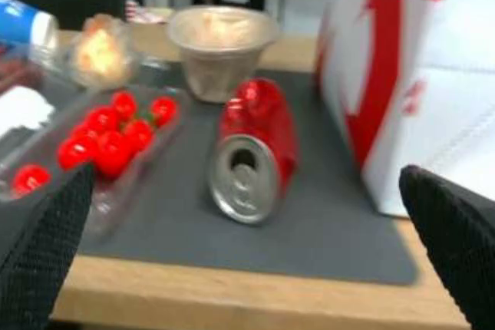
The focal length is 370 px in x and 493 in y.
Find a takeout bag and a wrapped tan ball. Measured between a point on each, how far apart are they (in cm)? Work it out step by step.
Takeout bag: pixel (466, 34), depth ≈ 25.8 cm
Wrapped tan ball: pixel (100, 53), depth ≈ 47.9 cm
Offset across the image ≈ 32.5 cm
Depth offset = 47.9 - 25.8 = 22.1 cm
Distance = √(offset across the image² + depth offset²) = √(32.5² + 22.1²) = 39.3 cm
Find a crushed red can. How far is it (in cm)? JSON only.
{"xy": [253, 148], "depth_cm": 27.5}
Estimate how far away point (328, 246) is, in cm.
27.3
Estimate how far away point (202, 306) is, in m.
0.230
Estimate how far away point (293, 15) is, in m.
2.737
